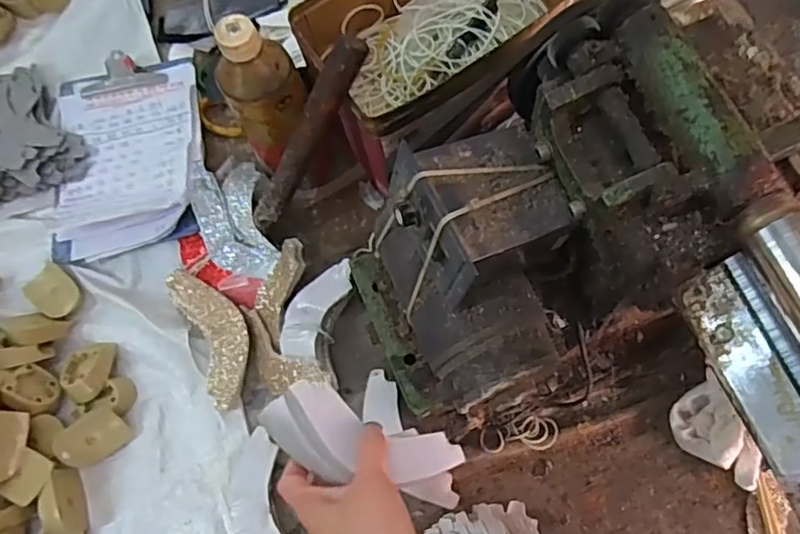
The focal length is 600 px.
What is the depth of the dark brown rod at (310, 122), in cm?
50.0
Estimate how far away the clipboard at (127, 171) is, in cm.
60.6
